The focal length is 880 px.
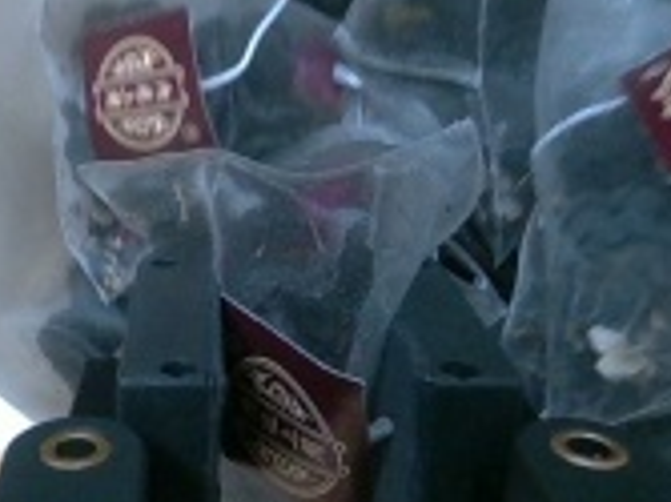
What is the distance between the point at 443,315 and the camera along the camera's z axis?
0.083 m

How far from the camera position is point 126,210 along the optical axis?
0.337 ft

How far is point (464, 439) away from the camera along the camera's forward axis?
0.256ft

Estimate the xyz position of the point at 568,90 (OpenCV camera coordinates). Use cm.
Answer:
(2.1, -1.5, 8.4)

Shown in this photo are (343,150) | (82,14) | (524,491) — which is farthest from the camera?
(82,14)

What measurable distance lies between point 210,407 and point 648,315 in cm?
3.7

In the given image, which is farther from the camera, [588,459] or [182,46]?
[182,46]

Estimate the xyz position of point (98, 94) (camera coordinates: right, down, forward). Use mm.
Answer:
(-34, -22, 120)

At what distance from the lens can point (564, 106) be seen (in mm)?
83

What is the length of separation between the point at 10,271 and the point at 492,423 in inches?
3.51

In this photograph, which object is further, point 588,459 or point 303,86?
point 303,86

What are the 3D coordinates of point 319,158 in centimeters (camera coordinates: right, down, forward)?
(-0.2, -1.0, 10.0)

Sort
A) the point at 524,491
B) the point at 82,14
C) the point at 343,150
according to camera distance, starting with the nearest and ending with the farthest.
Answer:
the point at 524,491 → the point at 343,150 → the point at 82,14

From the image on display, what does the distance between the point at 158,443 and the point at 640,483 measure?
0.038 m

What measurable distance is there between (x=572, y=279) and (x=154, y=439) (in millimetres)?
39

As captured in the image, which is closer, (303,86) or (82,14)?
(303,86)

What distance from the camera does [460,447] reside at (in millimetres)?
78

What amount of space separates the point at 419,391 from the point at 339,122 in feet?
0.131

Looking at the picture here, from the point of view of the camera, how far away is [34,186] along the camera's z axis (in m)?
0.137

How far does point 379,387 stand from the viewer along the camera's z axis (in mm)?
84

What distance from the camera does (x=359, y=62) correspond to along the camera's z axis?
0.348ft

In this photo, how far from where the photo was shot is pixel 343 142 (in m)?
0.101
